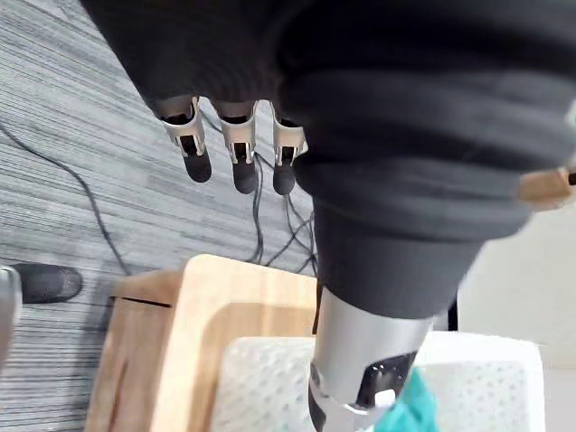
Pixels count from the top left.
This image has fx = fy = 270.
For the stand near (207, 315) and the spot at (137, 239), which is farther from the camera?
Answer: spot at (137, 239)
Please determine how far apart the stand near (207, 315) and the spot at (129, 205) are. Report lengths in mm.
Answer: 500
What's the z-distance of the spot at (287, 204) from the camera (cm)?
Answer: 85.7
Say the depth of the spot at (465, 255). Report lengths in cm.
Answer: 6.7
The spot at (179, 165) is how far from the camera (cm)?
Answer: 68.1
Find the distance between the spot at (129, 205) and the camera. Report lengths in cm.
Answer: 60.2
